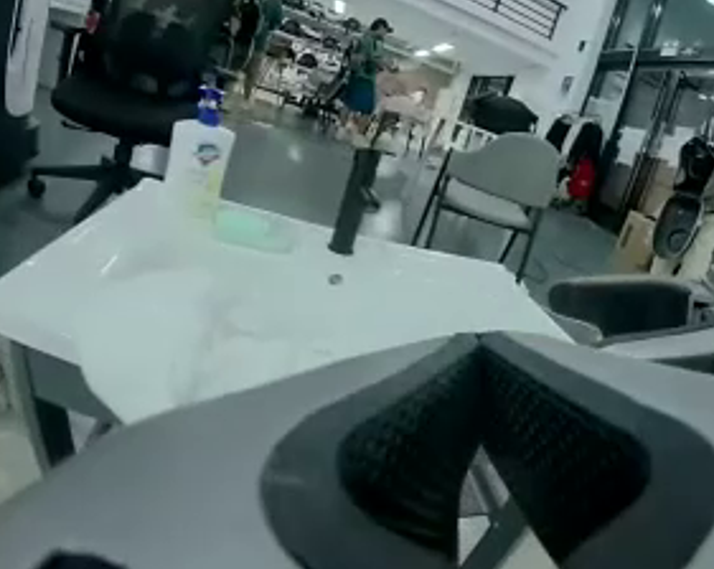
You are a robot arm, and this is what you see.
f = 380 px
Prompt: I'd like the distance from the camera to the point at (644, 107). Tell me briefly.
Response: 12.9 ft, roughly.

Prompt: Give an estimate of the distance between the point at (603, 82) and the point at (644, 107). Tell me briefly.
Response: My estimate is 3.7 ft.

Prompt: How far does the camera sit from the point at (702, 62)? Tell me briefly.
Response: About 9.4 ft from the camera.

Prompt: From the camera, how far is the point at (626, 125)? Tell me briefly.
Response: About 14.0 ft from the camera.

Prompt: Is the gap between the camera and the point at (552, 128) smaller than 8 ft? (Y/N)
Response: N

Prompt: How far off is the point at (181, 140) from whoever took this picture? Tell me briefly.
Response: It's about 1.8 ft away.

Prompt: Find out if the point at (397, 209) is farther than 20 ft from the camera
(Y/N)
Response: N

